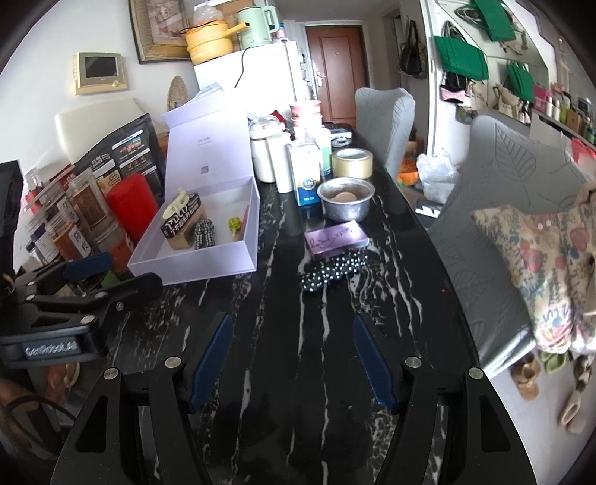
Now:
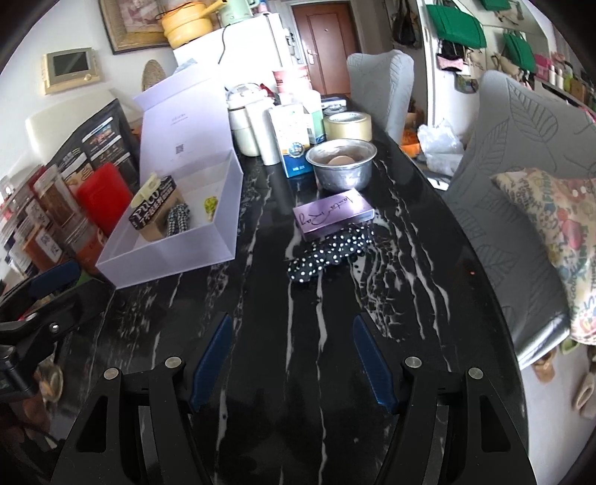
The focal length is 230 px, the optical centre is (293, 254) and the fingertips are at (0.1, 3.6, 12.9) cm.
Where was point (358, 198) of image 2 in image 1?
[357, 229]
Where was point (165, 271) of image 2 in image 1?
[192, 276]
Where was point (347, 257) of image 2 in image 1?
[346, 274]
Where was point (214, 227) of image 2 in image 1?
[244, 244]
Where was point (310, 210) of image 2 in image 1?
[318, 237]
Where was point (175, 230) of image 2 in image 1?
[202, 242]
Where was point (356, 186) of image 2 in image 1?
[356, 218]
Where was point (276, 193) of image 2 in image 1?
[287, 217]
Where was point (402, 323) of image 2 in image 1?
[385, 324]
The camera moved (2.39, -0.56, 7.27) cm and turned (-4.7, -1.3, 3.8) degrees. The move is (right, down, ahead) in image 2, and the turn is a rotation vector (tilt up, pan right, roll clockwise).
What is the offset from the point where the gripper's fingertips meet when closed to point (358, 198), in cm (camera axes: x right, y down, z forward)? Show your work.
In image 1: (357, 229)
Lens distortion: small
Corrected for the turn = (357, 229) rotated by (4.7, 1.3, -3.8) degrees = (361, 205)
Parallax in y = 205 - 198 = 7 px, too small to triangulate
Depth ≈ 27.5 cm
Right of the camera ≈ 8.2 cm
Down from the camera ≈ -7.0 cm
From the fingertips = (right, down, depth) - fingertips = (8.2, -7.0, 27.5) - (0.1, 3.6, 12.9) = (8.1, -10.6, 14.6) cm
Would closing now pinch that exact spot? no
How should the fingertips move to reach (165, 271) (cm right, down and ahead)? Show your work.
In image 1: (192, 276)
Lens distortion: too large to triangulate
Depth ≈ 27.5 cm
Right of the camera ≈ -17.3 cm
Down from the camera ≈ 2.2 cm
From the fingertips = (right, down, depth) - fingertips = (-17.3, 2.2, 27.5) - (0.1, 3.6, 12.9) = (-17.4, -1.4, 14.6) cm
Would closing now pinch that exact spot? no
